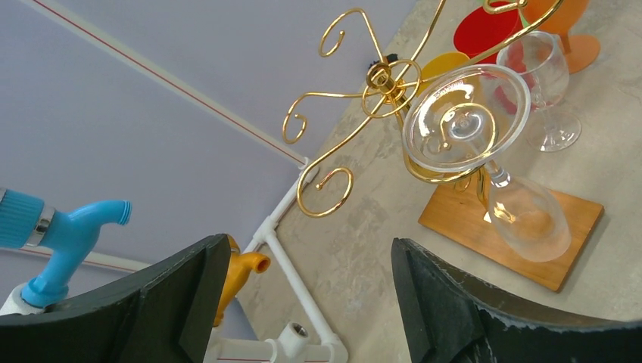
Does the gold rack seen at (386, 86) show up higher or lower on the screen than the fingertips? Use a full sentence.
The gold rack seen at (386, 86) is higher in the picture.
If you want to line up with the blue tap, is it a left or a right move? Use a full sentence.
The lateral correction needed for the blue tap is to the left.
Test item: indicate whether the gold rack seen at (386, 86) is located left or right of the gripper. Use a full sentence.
From the hand's current position, the gold rack is to the right.
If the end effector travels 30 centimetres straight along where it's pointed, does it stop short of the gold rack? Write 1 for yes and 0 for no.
0
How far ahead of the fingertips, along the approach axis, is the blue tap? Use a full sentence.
The forward offset of the blue tap from the gripper's fingertips along the gripper's axis is 4.5 centimetres.
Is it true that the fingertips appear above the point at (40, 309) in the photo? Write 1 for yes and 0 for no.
1.
